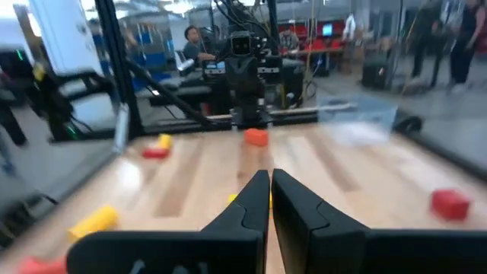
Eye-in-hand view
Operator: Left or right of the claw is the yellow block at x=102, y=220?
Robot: Left
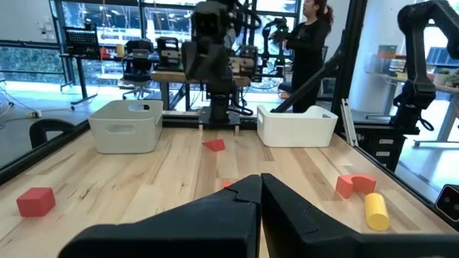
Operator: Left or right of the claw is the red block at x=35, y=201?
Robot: Left
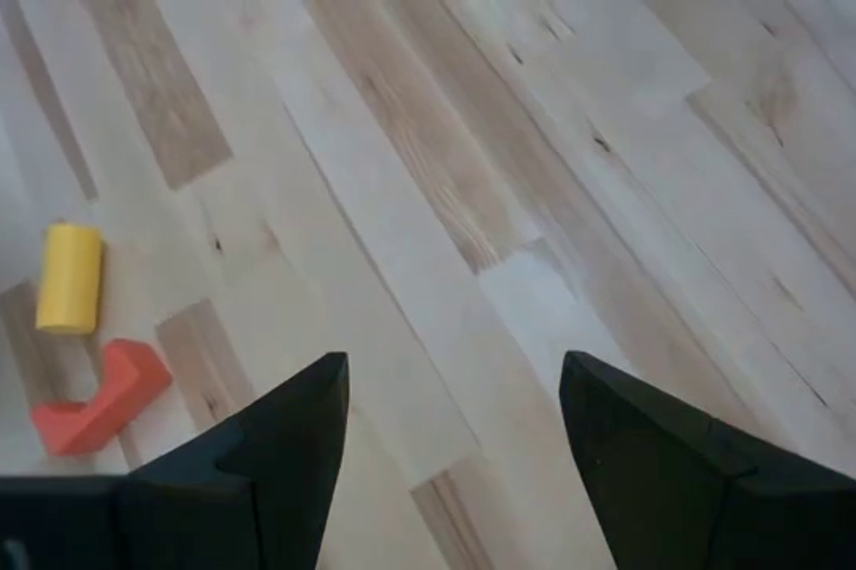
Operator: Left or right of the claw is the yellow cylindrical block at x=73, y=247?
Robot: Left
